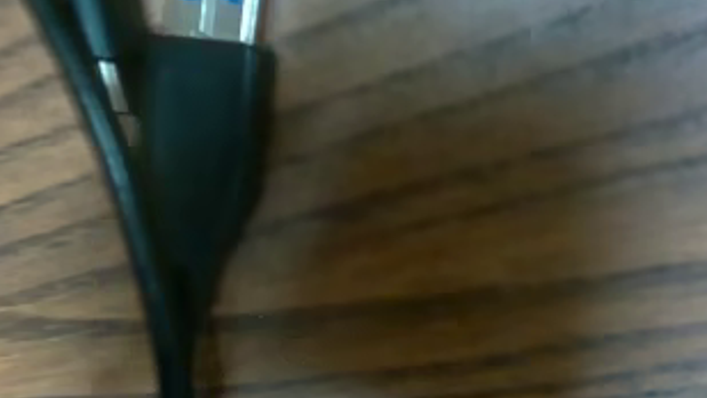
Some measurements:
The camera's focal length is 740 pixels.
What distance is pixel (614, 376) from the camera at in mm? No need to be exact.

~101 millimetres

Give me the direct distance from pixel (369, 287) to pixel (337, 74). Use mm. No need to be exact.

~29 millimetres

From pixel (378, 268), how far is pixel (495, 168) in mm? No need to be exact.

~20 millimetres

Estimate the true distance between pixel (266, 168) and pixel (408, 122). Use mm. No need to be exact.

~20 millimetres

